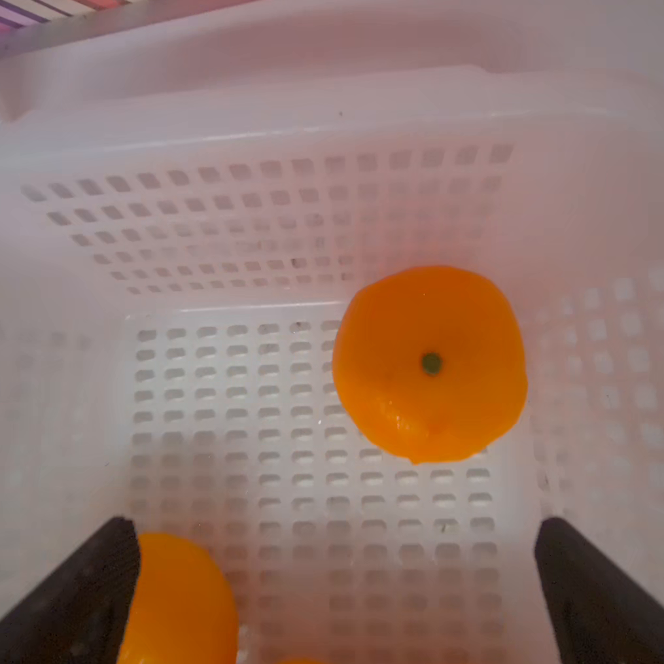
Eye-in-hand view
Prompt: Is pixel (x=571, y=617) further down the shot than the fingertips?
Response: Yes.

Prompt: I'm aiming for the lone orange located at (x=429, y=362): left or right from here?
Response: Right.

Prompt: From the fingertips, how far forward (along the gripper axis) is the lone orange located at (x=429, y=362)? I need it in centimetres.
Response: Approx. 6.5 centimetres.

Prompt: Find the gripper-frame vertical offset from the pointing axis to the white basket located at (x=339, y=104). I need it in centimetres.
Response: 7.6 centimetres up.

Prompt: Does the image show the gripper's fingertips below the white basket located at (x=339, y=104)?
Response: Yes.

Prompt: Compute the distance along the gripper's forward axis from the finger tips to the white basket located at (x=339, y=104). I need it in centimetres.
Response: Approx. 8.0 centimetres.

